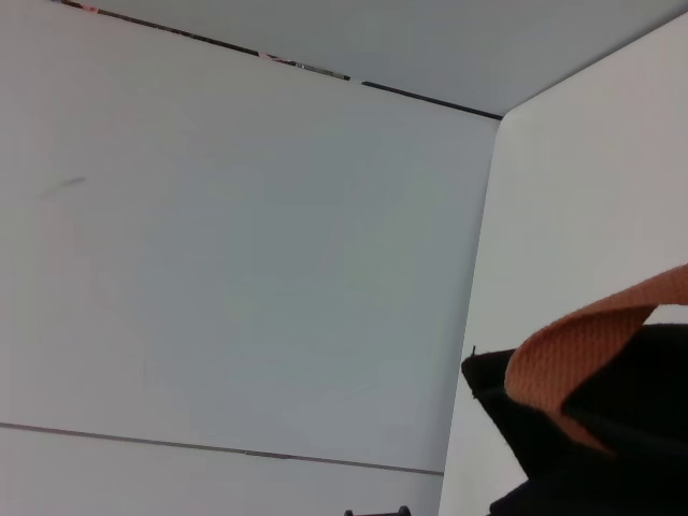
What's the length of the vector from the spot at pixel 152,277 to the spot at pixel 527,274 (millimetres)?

364mm.

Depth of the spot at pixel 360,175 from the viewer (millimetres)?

697mm.

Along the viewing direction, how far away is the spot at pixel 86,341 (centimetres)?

63.6cm.

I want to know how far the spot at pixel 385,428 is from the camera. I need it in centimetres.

70.8cm.

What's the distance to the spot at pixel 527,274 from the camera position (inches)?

23.8in.

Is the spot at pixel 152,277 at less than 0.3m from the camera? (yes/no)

No.

